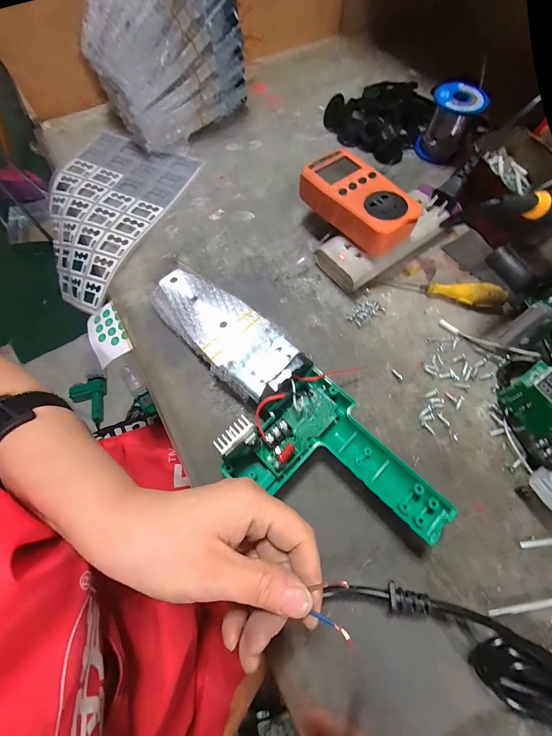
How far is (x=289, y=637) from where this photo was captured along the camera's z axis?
0.681ft

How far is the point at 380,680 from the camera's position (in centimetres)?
20.2

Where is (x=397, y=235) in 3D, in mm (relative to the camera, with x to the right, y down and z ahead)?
(120, -132, 289)

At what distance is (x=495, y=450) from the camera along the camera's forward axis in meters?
0.262

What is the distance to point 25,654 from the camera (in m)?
0.154

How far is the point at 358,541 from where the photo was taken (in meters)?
0.236

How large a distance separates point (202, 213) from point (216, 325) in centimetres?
18.5

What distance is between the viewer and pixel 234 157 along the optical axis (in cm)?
40.9

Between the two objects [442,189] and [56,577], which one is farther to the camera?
[442,189]

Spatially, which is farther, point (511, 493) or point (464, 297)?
point (464, 297)

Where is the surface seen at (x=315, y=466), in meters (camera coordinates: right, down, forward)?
(0.034, 0.086, 0.253)

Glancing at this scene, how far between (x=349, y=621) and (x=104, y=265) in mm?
412

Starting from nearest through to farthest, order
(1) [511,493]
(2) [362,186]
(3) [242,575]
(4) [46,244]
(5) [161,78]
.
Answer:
(3) [242,575] → (1) [511,493] → (2) [362,186] → (5) [161,78] → (4) [46,244]

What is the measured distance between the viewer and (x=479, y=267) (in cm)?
34.1

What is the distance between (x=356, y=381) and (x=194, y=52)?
1.481ft

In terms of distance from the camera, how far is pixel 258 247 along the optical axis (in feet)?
1.149

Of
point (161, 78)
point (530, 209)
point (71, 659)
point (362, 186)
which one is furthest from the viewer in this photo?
point (161, 78)

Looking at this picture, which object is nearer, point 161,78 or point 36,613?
point 36,613

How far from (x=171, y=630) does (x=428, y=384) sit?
1.179 ft

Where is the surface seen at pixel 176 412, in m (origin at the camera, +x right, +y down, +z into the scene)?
(-0.095, 0.043, 0.276)

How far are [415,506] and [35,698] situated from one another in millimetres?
251

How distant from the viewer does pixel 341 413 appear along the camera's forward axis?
0.843 ft

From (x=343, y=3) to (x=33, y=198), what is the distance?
1.629 m
